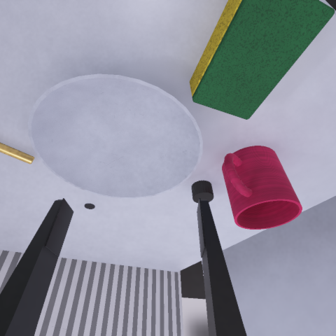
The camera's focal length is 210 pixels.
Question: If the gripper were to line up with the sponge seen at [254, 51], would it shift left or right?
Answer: right

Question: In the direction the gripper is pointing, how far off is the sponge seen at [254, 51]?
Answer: approx. 0.099 meters

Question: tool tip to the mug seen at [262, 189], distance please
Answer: approx. 0.164 meters

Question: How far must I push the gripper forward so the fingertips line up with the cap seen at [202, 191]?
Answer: approx. 0.114 meters

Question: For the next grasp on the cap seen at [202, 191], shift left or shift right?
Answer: right

